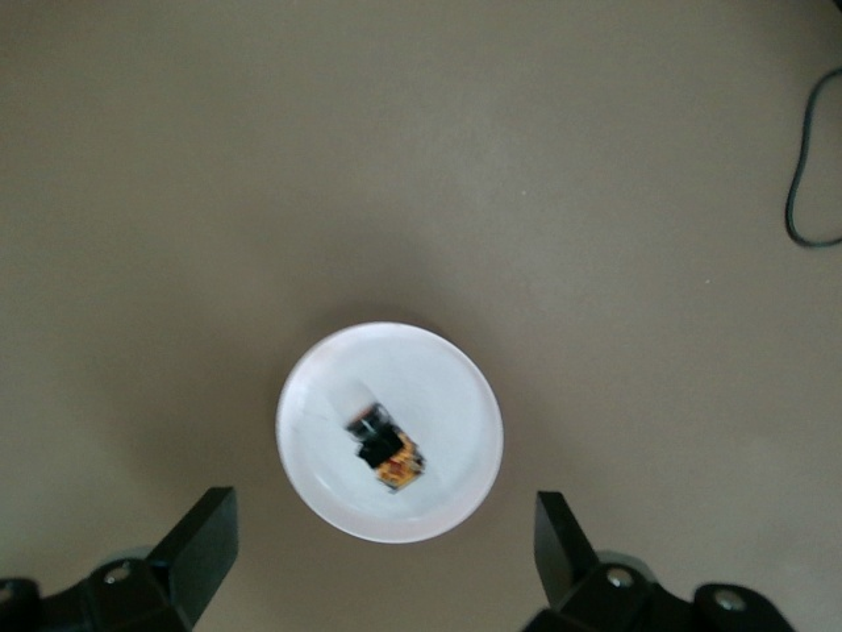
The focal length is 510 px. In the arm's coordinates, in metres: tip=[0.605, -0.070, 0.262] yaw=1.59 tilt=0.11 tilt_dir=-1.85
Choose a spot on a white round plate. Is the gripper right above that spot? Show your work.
White round plate: pixel (437, 395)
Spot straight below the gripper: (441, 364)
Gap right in the picture ≈ -0.004 m
Gap up in the picture ≈ -0.027 m
Picture right, in the arm's axes = (cos(yaw), sin(yaw)) = (cos(1.59), sin(1.59)) = (-0.019, 1.000)
Picture up, in the arm's axes = (-sin(yaw), cos(yaw)) = (-1.000, -0.019)
Move = gap right × picture right + gap up × picture up = -0.004 × (-0.019, 1.000) + (-0.027) × (-1.000, -0.019) = (0.027, -0.003) m
Goal = tip + move = (0.605, -0.070) + (0.027, -0.003) = (0.632, -0.073) m
Length of the move = √(0.027² + (-0.003)²) = 0.027 m
Lined up (within 0.02 m)? 0.027 ≥ 0.02, so no
